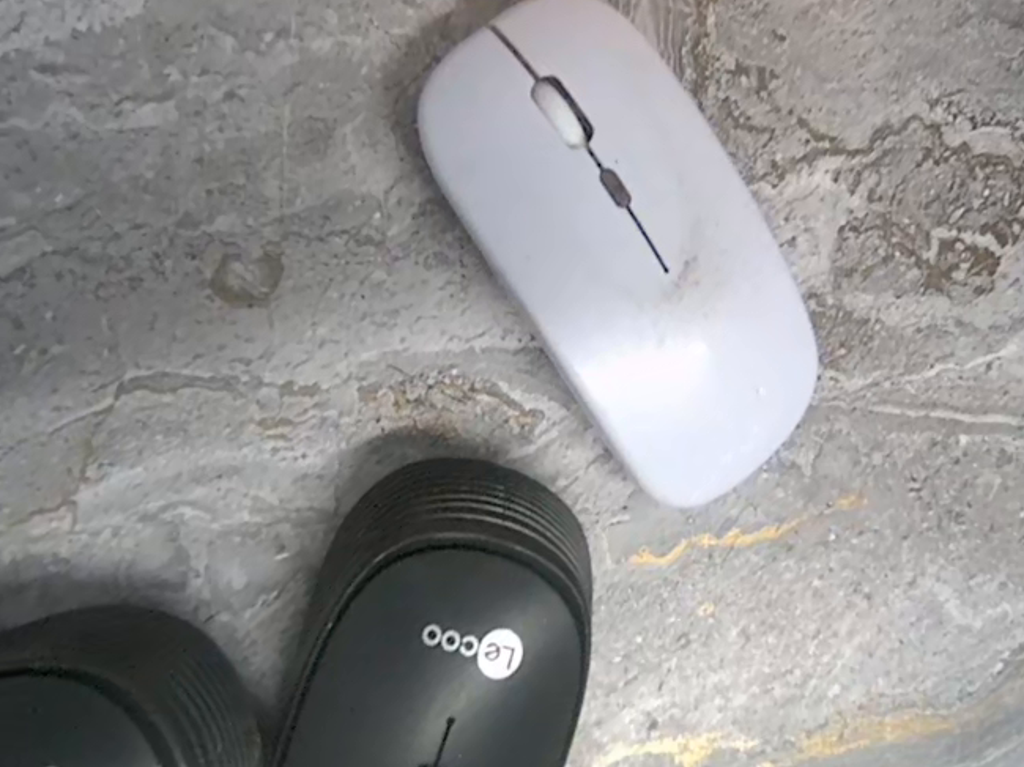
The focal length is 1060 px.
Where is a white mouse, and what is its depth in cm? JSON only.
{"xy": [586, 174], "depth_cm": 21.9}
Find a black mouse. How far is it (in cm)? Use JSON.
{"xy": [429, 725], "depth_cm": 20.4}
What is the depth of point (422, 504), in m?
0.211
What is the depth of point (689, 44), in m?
0.252
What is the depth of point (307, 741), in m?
0.203
